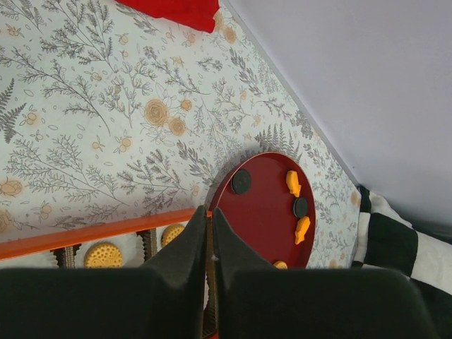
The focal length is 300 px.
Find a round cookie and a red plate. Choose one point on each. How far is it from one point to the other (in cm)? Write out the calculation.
Round cookie: pixel (104, 254), depth ≈ 38.7 cm
Red plate: pixel (258, 211), depth ≈ 59.2 cm
Gap in the image plane ≈ 22.8 cm
Depth gap = 59.2 - 38.7 = 20.5 cm
Total distance = sqrt(gap in the image plane^2 + depth gap^2) = sqrt(22.8^2 + 20.5^2) = 30.7 cm
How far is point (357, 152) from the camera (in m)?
0.77
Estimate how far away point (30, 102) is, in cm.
34.6
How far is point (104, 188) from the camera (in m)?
0.40
